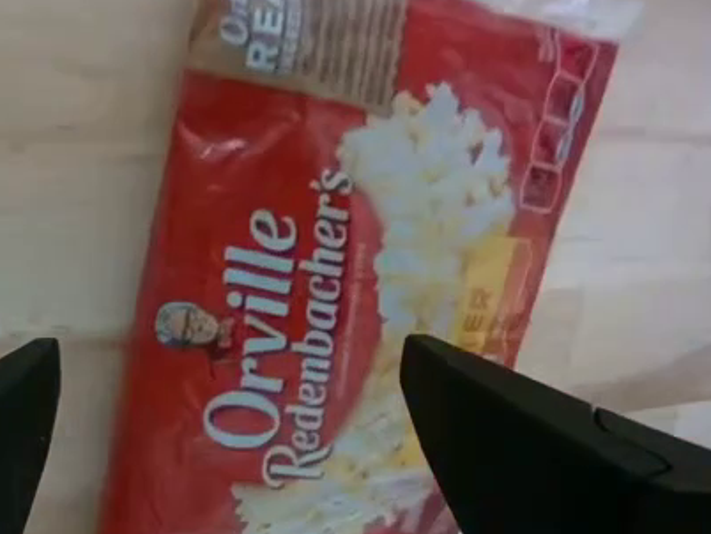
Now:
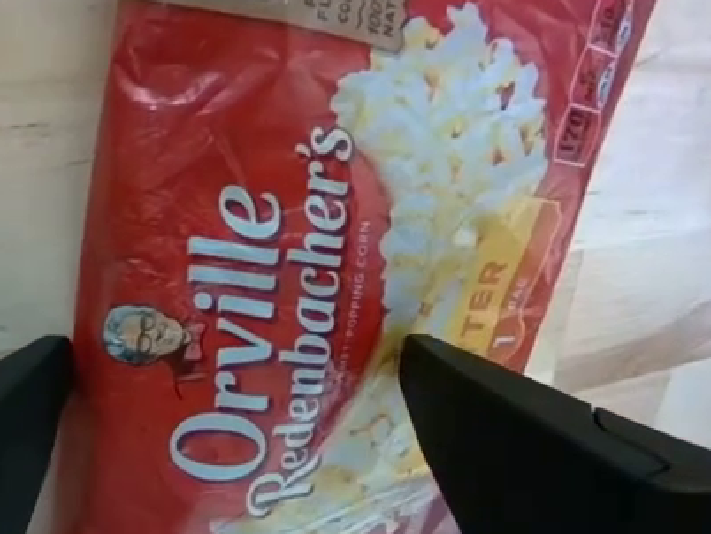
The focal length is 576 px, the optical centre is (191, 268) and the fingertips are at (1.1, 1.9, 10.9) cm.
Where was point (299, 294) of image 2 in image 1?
[308, 297]
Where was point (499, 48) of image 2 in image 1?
[469, 117]
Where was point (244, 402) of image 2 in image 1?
[264, 383]
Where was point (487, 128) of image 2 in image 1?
[460, 177]
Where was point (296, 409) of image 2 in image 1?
[305, 392]
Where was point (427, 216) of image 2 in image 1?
[412, 242]
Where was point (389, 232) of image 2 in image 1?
[382, 252]
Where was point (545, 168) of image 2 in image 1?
[513, 212]
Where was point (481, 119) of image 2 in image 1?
[455, 170]
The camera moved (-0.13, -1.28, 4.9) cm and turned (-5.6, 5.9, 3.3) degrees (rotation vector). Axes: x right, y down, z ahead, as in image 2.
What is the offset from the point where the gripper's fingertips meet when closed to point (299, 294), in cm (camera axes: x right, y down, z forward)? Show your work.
Same point in image 1: (308, 297)
Lens distortion: small
Without the rotation = (308, 297) rotated by (5.6, -5.9, -3.3) degrees = (247, 236)
Disparity in y = 236 - 294 = -58 px
Pixels from centre = 236 - 268 = -32 px
Depth = (focal length * move down - pixels from centre * move ahead) / disparity = (576 * (-1.28) - (-32) * 4.9) / (-58) = (-737.28 - (-156.8)) / (-58) = -580.48 / (-58) = 10.0 cm
Right of the camera = (x - centre x) * depth / focal length = (299 - 191) * 10.0 / 576 = 1.9 cm
Down from the camera = (y - centre y) * depth / focal length = (294 - 268) * 10.0 / 576 = 0.5 cm
Offset = (right, down, depth) - fingertips = (1.9, 0.5, 10.0) - (1.1, 1.9, 10.9) = (0.8, -1.4, -0.9) cm
Between the fingers? maybe
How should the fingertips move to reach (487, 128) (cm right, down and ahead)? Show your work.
Same point in image 1: (460, 177)
Lens distortion: small
Without the rotation = (460, 177) rotated by (5.6, -5.9, -3.3) degrees = (389, 110)
Disparity in x = 389 - 487 = -98 px
Pixels from centre = 389 - 191 = 198 px
Depth = (focal length * move right - pixels from centre * move ahead) / disparity = (576 * (-0.13) - 198 * 4.9) / (-98) = (-74.88 - 970.2) / (-98) = -1045.08 / (-98) = 10.7 cm
Right of the camera = (x - centre x) * depth / focal length = (487 - 191) * 10.7 / 576 = 5.5 cm
Down from the camera = (y - centre y) * depth / focal length = (128 - 268) * 10.7 / 576 = -2.6 cm
Offset = (right, down, depth) - fingertips = (5.5, -2.6, 10.7) - (1.1, 1.9, 10.9) = (4.4, -4.5, -0.2) cm
Between the fingers? no
